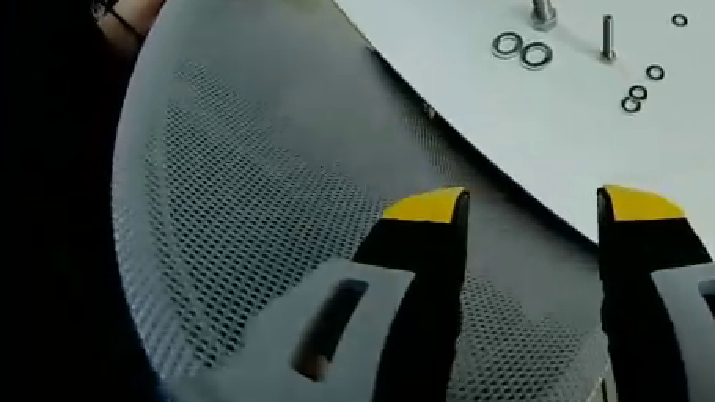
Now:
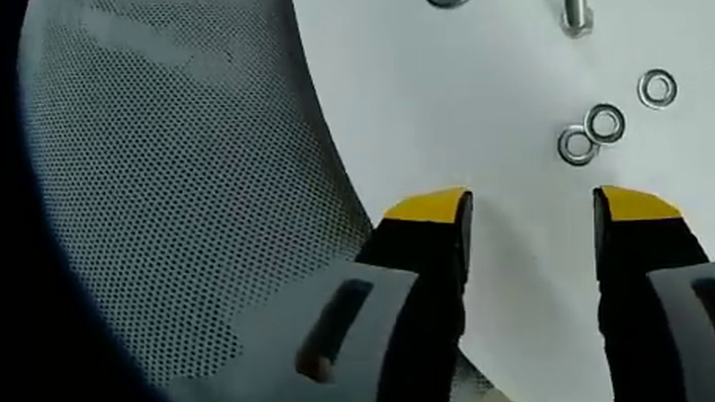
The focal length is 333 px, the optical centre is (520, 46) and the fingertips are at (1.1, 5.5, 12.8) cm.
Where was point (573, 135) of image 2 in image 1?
[624, 104]
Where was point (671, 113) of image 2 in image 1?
[666, 86]
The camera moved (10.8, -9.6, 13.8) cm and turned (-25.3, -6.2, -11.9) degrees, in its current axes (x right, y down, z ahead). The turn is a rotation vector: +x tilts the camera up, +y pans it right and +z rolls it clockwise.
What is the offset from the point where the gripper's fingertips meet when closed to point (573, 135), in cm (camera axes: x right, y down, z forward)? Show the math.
Same point in image 1: (624, 104)
Lens distortion: small
With the camera's turn undone = (624, 104) rotated by (25.3, 6.2, 11.9) degrees = (667, -20)
Shift in y = -20 − 135 = -155 px
Pixels from centre = -20 − 46 = -66 px
Depth = (focal length × move down − pixels from centre × move ahead) ÷ shift = (333 × (-9.6) − (-66) × 13.8) ÷ (-155) = (-3196.8 − (-910.8)) ÷ (-155) = -2286 ÷ (-155) = 14.7 cm
Right of the camera ≈ 2.4 cm
Down from the camera ≈ 4.1 cm
Offset = (right, down, depth) − fingertips = (2.4, 4.1, 14.7) − (1.1, 5.5, 12.8) = (1.3, -1.4, 1.9) cm
Between the fingers? no
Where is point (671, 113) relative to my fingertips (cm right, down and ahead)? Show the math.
Same point in image 1: (666, 86)
Lens distortion: noticeable, but triangulation still works here
With the camera's turn undone = (666, 86) rotated by (25.3, 6.2, 11.9) degrees = (719, -29)
Shift in y = -29 − 113 = -142 px
Pixels from centre = -29 − 46 = -75 px
Depth = (focal length × move down − pixels from centre × move ahead) ÷ shift = (333 × (-9.6) − (-75) × 13.8) ÷ (-142) = (-3196.8 − (-1035)) ÷ (-142) = -2161.8 ÷ (-142) = 15.2 cm
Right of the camera ≈ 7.6 cm
Down from the camera ≈ 3.4 cm
Offset = (right, down, depth) − fingertips = (7.6, 3.4, 15.2) − (1.1, 5.5, 12.8) = (6.5, -2.1, 2.4) cm
Between the fingers? no
